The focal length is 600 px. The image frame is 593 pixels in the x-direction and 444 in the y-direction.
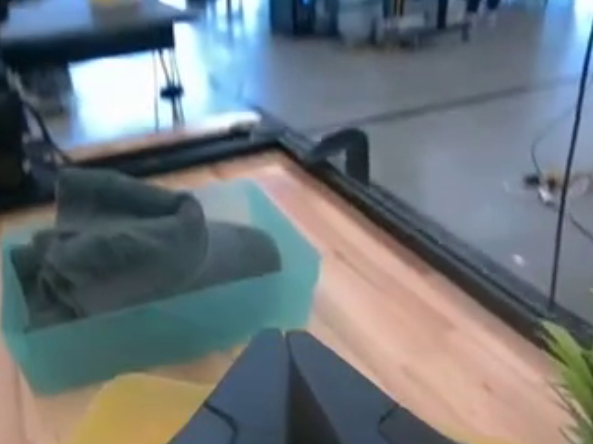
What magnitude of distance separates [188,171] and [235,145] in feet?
0.27

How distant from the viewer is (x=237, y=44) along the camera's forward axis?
4.90m

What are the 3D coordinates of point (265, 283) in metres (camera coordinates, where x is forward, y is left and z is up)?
(0.472, 0.026, -0.049)

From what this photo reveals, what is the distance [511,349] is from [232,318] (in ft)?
0.74

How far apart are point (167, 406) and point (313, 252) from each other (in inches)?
6.86

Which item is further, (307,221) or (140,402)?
(307,221)

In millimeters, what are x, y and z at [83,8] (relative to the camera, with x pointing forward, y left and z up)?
(1108, 405, 405)

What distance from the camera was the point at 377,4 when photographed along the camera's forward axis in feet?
16.59

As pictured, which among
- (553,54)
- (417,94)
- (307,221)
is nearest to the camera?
(307,221)

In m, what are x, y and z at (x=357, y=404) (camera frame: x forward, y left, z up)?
(0.076, -0.008, -0.023)

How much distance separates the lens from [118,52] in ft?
3.46

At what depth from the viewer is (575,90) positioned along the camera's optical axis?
368.0 cm

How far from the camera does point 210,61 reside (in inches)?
177.14

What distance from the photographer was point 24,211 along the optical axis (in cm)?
71.0

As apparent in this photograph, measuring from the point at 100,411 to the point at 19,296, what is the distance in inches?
5.16

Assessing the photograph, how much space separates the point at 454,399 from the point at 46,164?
1.955 ft

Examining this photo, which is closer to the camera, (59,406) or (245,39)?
(59,406)

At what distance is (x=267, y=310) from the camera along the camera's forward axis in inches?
19.13

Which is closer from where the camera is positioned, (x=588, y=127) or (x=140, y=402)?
(x=140, y=402)

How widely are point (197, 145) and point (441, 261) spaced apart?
0.41m

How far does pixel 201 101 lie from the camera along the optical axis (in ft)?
12.21

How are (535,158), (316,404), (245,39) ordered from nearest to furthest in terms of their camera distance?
(316,404) → (535,158) → (245,39)

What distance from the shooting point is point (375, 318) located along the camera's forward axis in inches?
20.59
